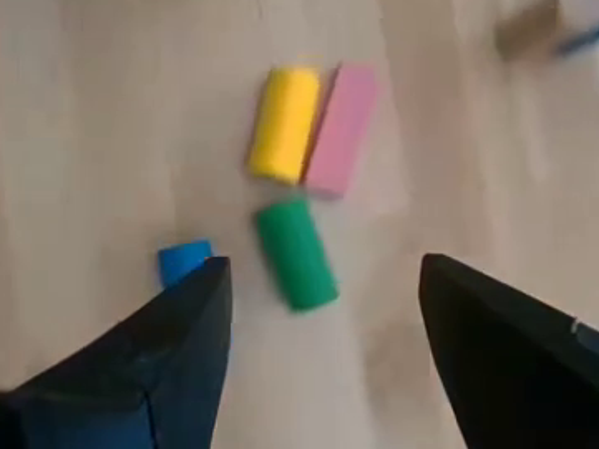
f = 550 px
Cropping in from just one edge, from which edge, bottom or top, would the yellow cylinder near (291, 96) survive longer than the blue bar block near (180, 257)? bottom
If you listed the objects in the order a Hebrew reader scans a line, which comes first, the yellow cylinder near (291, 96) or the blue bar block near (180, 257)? the yellow cylinder
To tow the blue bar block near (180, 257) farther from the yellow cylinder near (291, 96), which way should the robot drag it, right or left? left
